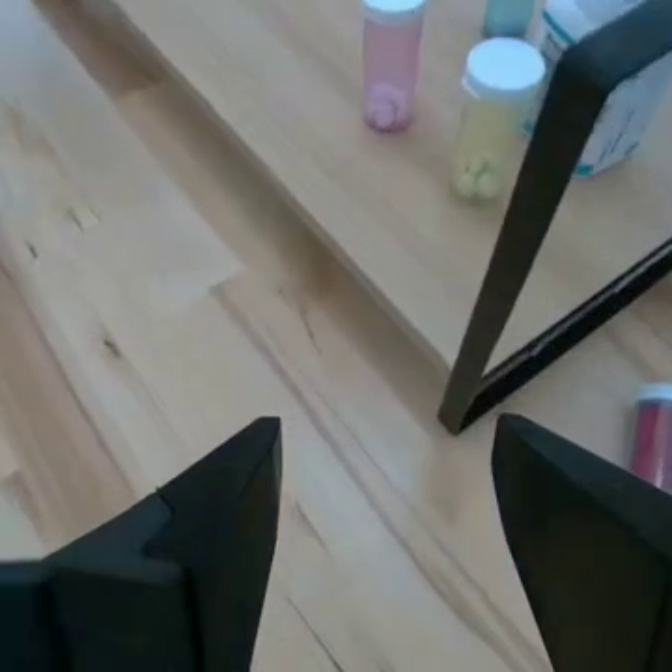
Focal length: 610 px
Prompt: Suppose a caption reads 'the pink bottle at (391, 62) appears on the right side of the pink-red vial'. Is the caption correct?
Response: No

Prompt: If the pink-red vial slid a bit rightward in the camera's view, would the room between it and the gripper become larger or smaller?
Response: Larger

